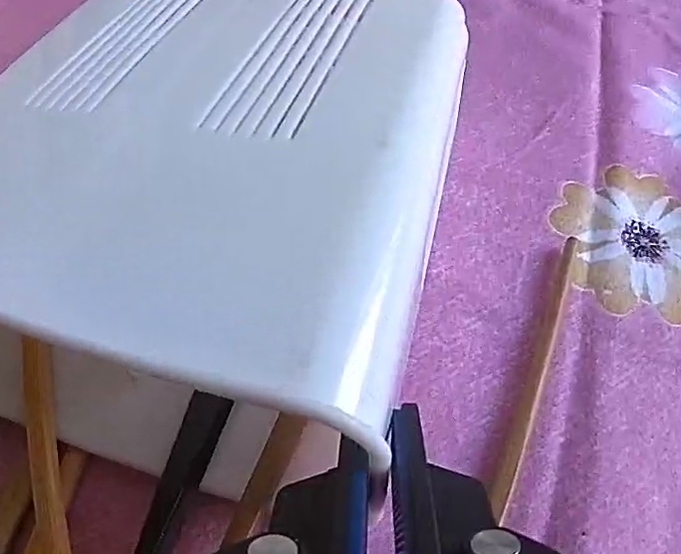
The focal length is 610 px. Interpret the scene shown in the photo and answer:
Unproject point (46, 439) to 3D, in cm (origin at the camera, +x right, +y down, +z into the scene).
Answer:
(-7.8, 4.3, 14.6)

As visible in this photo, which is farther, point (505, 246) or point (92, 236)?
point (505, 246)

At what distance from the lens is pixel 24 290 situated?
4.06 inches

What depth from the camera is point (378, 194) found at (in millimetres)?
120

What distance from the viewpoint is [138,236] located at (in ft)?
0.37

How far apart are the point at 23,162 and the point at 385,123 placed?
0.278ft

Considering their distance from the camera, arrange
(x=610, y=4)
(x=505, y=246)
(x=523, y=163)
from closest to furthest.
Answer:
(x=505, y=246)
(x=523, y=163)
(x=610, y=4)

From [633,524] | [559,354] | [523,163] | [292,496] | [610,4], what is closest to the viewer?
[292,496]

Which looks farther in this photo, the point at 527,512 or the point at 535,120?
the point at 535,120

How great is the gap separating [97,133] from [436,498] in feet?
0.35

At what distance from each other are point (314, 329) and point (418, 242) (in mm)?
40

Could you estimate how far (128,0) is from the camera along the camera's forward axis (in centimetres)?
18.3

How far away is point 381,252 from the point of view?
11.2 cm

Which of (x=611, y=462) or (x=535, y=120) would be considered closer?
(x=611, y=462)

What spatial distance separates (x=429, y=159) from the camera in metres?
0.14

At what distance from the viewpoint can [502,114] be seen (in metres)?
0.23

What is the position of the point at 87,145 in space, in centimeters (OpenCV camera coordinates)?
(-5.8, -3.0, 13.1)

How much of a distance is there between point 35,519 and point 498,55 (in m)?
0.24

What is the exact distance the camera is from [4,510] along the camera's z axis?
5.71 inches

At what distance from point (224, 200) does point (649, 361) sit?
12.6 centimetres

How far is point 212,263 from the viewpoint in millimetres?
107

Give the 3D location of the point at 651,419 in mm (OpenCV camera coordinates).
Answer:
(85, 39, 151)

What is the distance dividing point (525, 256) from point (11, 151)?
14.9 centimetres
